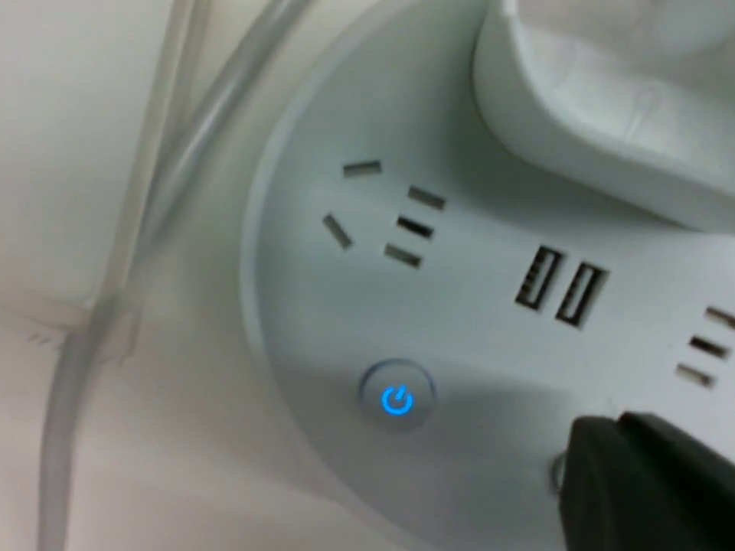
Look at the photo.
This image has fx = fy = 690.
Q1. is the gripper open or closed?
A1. can't tell, since only a dark shape shows at the bottom right edge.

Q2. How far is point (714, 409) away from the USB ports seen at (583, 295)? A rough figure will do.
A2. They're about 3 centimeters apart.

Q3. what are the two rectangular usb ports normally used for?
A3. charging devices by usb cable

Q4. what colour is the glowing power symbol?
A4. bright blue

